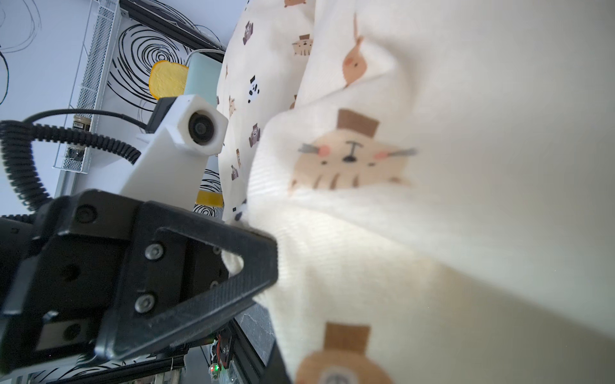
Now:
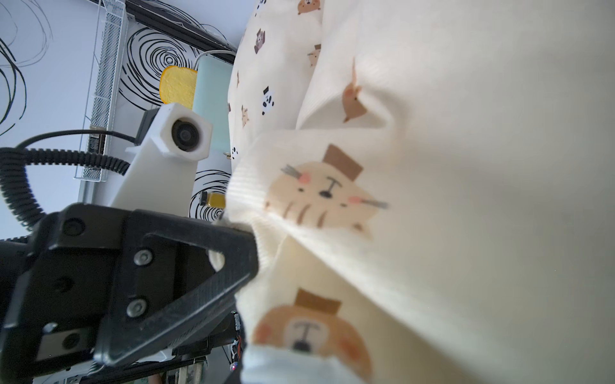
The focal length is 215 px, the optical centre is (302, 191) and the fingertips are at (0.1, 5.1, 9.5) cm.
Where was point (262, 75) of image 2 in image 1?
[249, 65]
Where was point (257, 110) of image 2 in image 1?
[243, 99]
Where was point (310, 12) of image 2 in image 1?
[296, 5]
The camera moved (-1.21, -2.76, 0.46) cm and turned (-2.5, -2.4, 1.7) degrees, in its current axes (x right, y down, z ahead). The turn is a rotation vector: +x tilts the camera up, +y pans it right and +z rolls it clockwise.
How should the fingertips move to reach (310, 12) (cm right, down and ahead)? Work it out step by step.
In image 1: (296, 5)
Lens distortion: small, but non-square pixels can throw off triangulation
Estimated depth ≈ 22.9 cm
Right of the camera ≈ 0.8 cm
Down from the camera ≈ -17.8 cm
From the fingertips = (right, down, depth) - fingertips = (0.8, -17.8, 22.9) - (0.1, 5.1, 9.5) = (0.7, -22.9, 13.4) cm
Between the fingers? no
